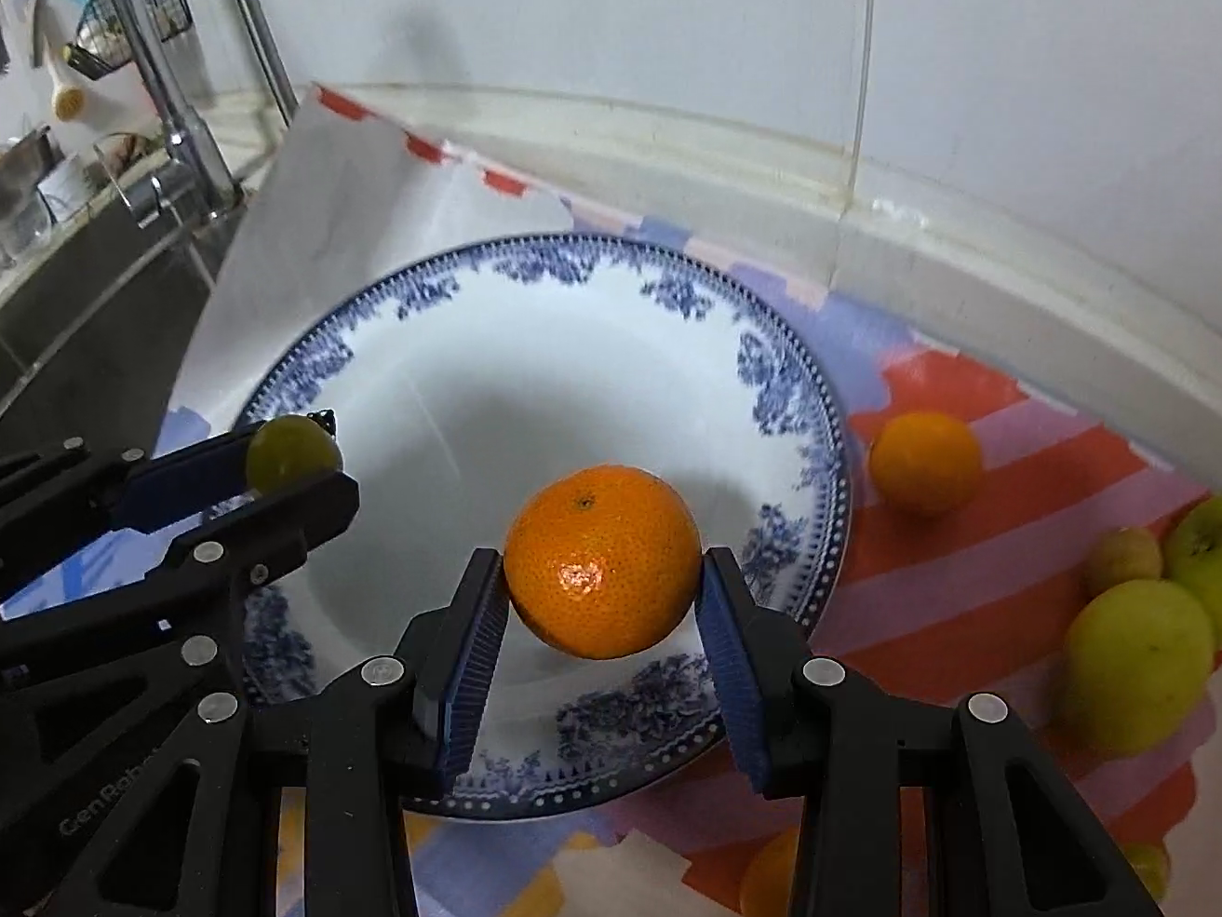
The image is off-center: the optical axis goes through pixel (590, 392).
> The camera defines the axes x right, y up, z backward. What's the position of the faucet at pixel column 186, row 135 relative to it in inches?
(-13.7, 9.1, -13.7)
